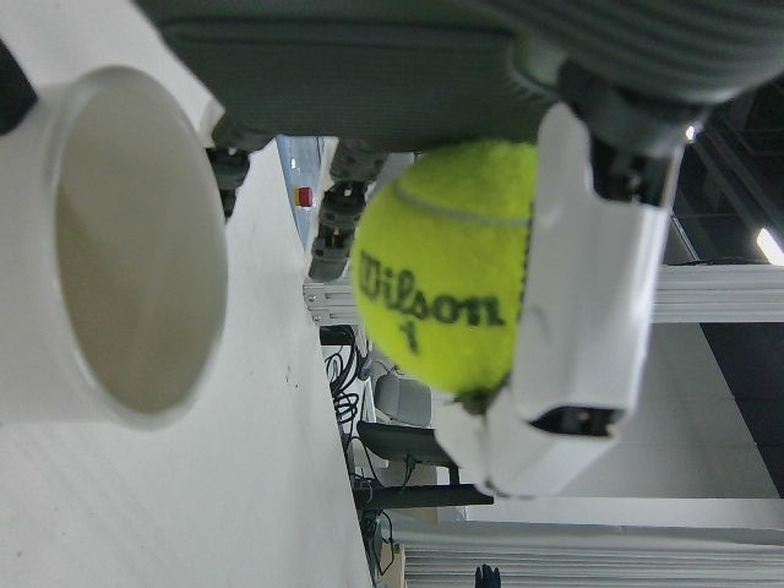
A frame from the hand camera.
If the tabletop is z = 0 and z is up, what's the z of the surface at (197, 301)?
8.4 centimeters
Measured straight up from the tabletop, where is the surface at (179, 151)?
8.5 centimeters
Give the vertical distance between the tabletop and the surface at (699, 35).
19.8 centimeters
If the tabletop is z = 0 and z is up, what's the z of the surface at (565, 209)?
18.6 centimeters
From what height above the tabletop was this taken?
16.9 centimeters
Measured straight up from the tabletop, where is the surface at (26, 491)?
0.0 centimeters
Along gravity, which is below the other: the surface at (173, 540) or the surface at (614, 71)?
The surface at (173, 540)
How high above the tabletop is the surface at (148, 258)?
6.8 centimeters
